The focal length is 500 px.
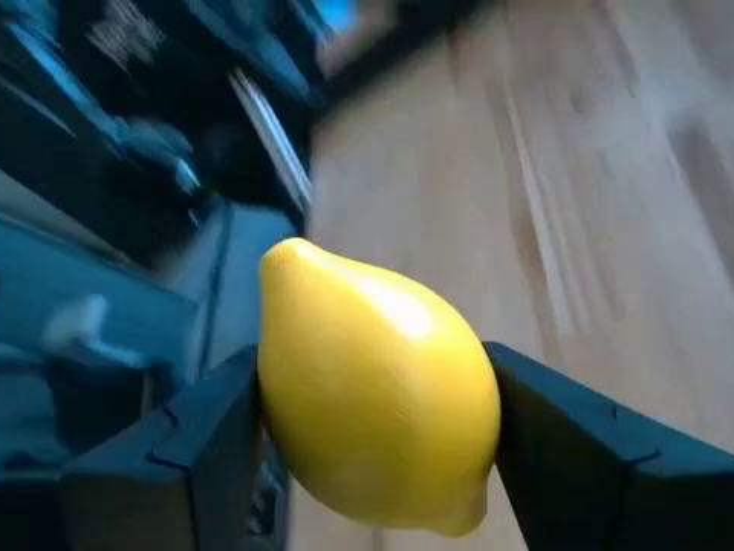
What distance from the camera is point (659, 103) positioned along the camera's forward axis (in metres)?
0.321

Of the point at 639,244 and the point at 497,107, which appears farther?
the point at 497,107

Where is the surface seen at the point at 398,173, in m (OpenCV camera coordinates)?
(0.028, -0.093, 0.459)

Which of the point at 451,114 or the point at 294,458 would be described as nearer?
the point at 294,458

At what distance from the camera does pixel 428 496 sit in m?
0.083

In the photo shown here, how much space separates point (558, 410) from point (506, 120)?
1.188 ft

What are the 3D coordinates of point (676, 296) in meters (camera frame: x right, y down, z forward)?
(0.161, 0.011, 0.269)

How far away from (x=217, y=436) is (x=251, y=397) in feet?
0.058

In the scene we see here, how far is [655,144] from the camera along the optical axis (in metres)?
0.311

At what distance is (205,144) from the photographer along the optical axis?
0.713m

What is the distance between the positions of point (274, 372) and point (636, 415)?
2.24 inches

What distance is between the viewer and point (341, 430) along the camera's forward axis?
80 mm

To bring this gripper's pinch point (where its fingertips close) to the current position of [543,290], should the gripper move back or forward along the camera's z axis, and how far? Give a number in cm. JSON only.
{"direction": "forward", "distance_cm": 20.9}

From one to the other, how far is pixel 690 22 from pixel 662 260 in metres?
0.169

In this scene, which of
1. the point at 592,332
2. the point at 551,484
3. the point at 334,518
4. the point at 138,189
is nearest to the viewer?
the point at 551,484

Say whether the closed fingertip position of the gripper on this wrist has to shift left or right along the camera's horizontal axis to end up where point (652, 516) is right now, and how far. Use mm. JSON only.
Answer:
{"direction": "right", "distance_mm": 29}

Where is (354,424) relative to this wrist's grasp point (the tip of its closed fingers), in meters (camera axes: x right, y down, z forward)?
(-0.005, 0.006, -0.030)

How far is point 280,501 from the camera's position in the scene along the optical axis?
374mm

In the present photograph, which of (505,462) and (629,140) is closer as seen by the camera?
(505,462)

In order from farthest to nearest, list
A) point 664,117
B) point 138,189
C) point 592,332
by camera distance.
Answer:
point 138,189, point 664,117, point 592,332

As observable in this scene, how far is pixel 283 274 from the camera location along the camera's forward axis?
93 millimetres

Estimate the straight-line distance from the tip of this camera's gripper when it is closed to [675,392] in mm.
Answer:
208

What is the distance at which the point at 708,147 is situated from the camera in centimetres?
29.0

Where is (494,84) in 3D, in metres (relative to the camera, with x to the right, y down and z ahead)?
(0.107, -0.160, 0.424)

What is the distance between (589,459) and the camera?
0.225ft

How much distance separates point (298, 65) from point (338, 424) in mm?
577
